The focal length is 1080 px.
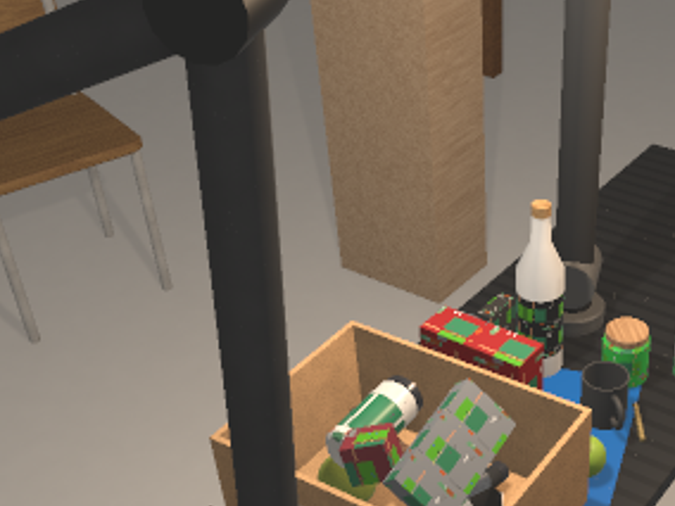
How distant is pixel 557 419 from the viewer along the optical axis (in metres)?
1.431

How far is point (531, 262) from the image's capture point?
5.344ft

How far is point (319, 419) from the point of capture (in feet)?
5.267

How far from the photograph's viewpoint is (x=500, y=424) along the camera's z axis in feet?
4.579

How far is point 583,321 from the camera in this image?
1.791m

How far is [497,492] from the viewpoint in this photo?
1.500 m

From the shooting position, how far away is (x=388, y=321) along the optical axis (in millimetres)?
2960

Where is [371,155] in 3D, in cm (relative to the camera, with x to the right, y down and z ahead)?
(9.6, -25.3, 290.8)

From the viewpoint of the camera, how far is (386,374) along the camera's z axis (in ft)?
5.299

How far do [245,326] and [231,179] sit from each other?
0.511 ft

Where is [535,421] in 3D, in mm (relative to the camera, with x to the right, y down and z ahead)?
(271, 231, 1460)

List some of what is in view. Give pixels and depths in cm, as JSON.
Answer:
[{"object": "jar", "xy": [379, 412], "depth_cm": 146.6}, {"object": "box", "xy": [450, 454], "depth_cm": 135.0}]
